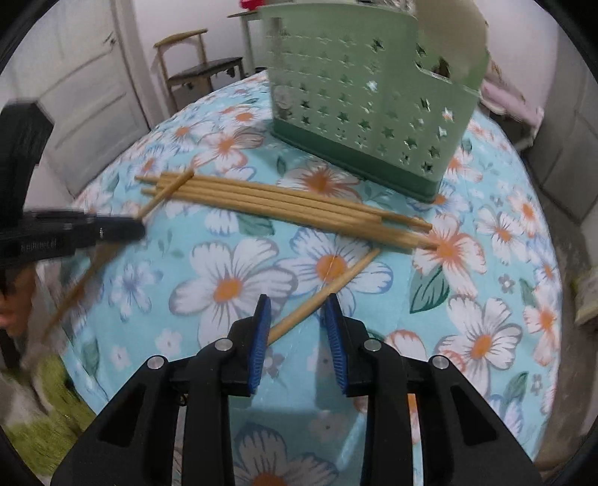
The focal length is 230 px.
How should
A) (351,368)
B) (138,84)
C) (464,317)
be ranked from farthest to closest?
(138,84)
(464,317)
(351,368)

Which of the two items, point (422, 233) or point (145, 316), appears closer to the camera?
point (145, 316)

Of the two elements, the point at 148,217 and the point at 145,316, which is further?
the point at 148,217

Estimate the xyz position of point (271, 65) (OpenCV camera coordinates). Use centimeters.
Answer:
(-2.2, -16.1, 15.5)

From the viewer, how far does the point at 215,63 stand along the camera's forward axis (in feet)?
3.338

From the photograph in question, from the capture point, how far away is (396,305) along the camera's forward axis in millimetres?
119

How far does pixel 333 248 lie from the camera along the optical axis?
0.464 feet

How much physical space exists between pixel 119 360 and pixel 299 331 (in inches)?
4.63

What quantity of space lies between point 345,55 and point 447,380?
0.184m

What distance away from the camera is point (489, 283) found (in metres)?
0.118

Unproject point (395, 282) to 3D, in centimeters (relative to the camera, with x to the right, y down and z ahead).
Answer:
(5.9, 2.1, 12.7)

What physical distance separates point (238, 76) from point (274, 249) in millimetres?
1837

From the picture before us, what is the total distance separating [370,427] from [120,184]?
0.286m

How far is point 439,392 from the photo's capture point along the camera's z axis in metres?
0.051

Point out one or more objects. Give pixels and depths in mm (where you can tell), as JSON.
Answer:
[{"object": "green star-punched utensil holder", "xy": [366, 105], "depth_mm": 138}, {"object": "wooden chair", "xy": [202, 64], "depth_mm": 1095}, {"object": "white door", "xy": [86, 94]}]

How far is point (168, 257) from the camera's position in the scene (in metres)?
0.142

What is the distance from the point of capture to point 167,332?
0.114m

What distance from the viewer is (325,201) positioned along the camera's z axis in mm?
159
